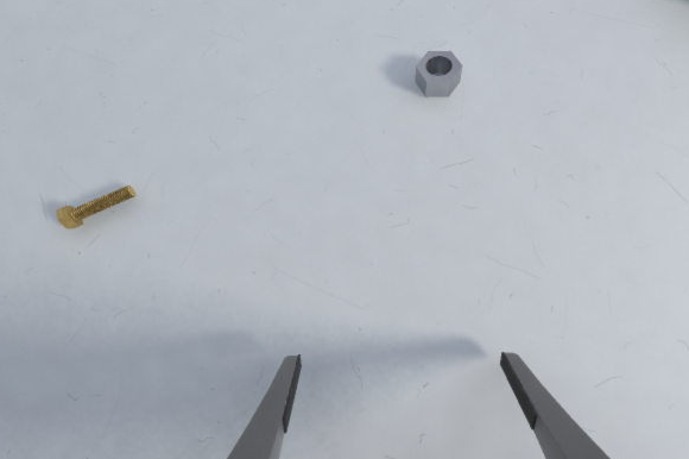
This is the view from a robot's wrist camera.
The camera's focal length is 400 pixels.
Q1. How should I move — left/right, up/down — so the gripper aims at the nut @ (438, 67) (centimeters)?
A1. 2.0 cm right and 8.2 cm up.

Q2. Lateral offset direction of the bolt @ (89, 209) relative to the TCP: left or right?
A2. Looks like left.

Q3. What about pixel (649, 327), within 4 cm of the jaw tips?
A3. no

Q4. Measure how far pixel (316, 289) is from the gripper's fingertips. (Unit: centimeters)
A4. 3.9 cm.

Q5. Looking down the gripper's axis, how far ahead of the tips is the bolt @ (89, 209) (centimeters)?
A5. 5.3 cm forward.

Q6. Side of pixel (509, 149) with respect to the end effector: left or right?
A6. Pixel (509, 149)? right.

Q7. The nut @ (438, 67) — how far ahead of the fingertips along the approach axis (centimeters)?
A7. Close to 8.8 cm.

